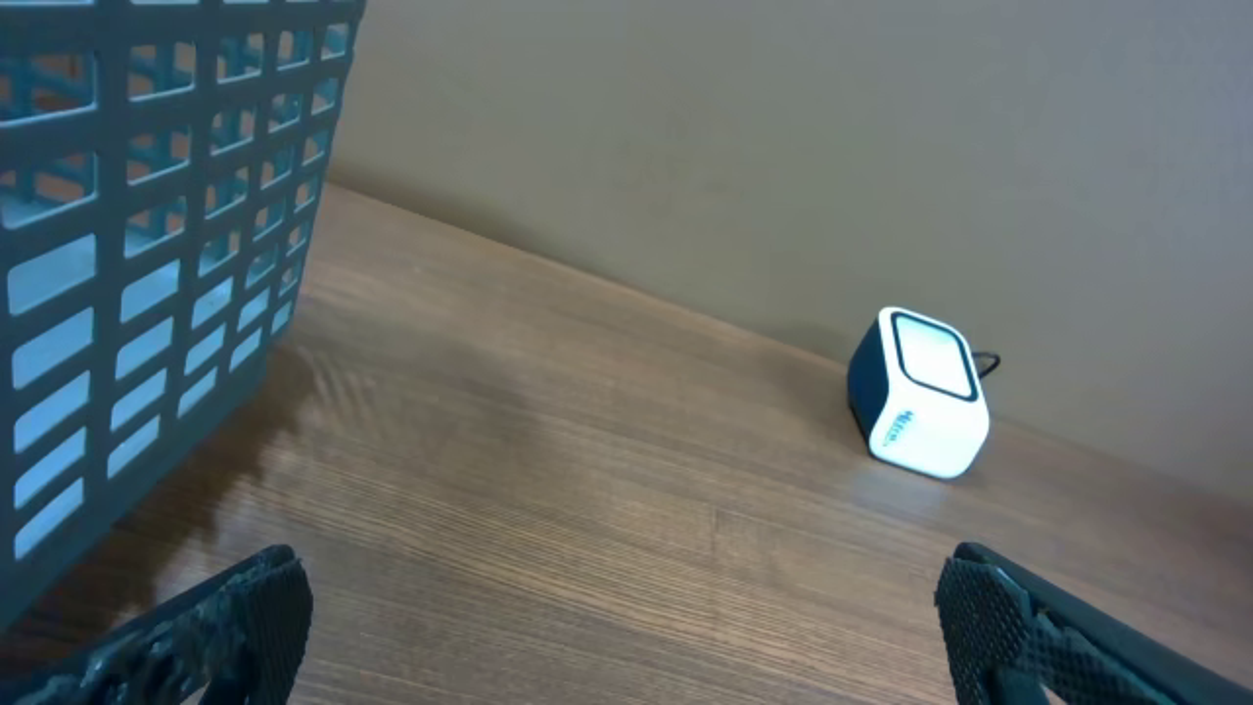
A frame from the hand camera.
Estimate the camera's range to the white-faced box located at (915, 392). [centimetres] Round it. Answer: 49 cm.
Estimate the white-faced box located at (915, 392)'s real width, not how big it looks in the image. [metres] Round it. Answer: 0.12 m.
